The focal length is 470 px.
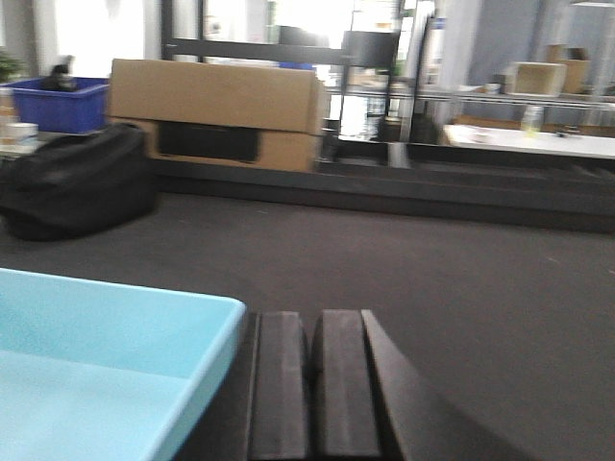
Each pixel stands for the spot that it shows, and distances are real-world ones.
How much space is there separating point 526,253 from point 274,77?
1.951ft

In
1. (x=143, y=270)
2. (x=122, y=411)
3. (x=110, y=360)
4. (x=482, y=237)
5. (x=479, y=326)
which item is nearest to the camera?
(x=122, y=411)

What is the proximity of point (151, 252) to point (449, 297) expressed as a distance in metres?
0.477

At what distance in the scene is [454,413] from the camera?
7.7cm

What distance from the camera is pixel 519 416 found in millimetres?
482

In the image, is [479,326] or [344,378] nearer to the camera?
[344,378]

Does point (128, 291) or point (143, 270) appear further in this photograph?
point (143, 270)

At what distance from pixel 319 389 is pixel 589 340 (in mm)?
657

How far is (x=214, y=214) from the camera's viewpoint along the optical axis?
3.147 feet

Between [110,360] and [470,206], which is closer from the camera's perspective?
[110,360]

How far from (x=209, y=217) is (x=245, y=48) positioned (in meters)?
0.880

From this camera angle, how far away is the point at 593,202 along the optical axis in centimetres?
100.5

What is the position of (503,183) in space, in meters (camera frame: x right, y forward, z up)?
(0.461, 1.139, 0.069)

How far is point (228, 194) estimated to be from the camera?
1.056 meters

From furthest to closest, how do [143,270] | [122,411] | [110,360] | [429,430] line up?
[143,270], [110,360], [122,411], [429,430]

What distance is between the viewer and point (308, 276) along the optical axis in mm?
739

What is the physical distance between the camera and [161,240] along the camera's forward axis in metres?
0.828

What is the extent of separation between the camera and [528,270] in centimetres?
80.6

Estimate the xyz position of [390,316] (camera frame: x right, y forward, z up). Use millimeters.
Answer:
(110, 642, -139)

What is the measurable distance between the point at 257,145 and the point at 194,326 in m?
0.607

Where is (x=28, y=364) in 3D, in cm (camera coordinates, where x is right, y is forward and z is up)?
(-29.6, 50.7, -16.0)

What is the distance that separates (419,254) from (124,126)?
603 millimetres

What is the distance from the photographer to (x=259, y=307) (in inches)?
25.32
